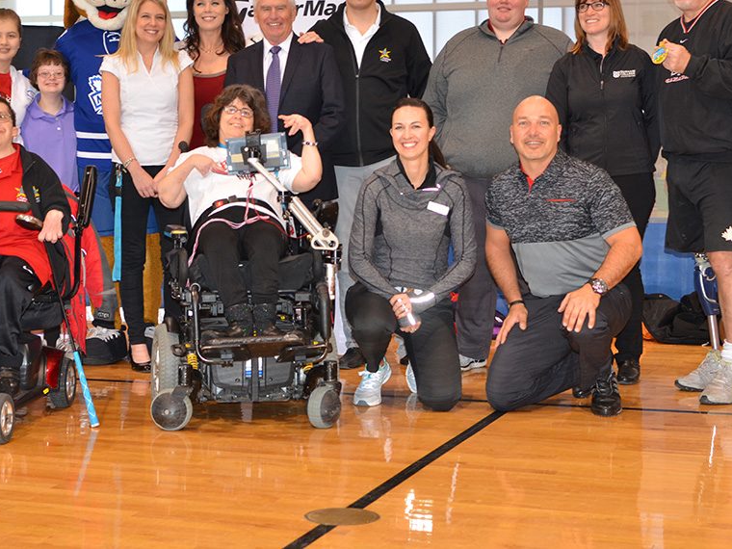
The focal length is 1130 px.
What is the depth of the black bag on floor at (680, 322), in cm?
562.1
